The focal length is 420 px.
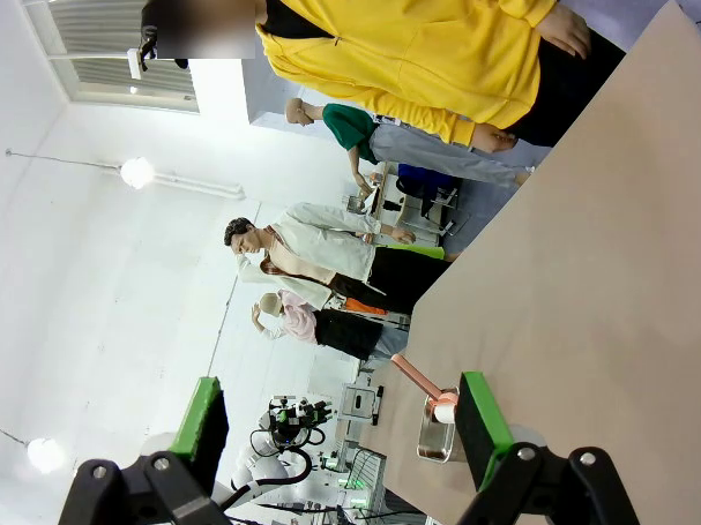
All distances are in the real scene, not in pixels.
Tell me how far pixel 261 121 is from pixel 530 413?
13.113ft

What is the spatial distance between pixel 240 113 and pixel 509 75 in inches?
138.36

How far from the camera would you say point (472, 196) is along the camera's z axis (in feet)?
11.91

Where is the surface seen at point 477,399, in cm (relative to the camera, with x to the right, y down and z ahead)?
(3.8, 4.0, 11.5)

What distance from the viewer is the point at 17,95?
9.449 feet

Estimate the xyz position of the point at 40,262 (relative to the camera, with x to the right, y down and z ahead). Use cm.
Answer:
(-342.3, -2.8, 374.1)

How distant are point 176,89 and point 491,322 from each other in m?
4.20

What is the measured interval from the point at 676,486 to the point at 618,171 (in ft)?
1.13

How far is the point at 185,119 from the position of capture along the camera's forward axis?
3911 mm

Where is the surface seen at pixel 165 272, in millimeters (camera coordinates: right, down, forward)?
(-2053, 106, 4348)

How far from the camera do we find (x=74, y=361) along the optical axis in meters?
3.73

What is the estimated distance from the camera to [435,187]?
390.2 cm

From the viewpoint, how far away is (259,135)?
405.1cm

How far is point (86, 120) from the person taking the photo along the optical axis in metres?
3.96

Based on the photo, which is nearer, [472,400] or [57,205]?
[472,400]

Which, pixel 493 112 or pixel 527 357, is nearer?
pixel 527 357

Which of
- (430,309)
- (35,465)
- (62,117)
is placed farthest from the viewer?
(62,117)

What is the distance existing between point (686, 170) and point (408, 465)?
0.88 metres

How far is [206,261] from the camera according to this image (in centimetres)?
453.9

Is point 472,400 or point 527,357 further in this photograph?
point 527,357

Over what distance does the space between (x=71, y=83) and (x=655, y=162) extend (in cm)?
503.6

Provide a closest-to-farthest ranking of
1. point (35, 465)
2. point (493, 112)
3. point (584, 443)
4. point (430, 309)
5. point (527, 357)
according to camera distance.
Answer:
point (584, 443) → point (527, 357) → point (493, 112) → point (430, 309) → point (35, 465)

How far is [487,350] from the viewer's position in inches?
26.86
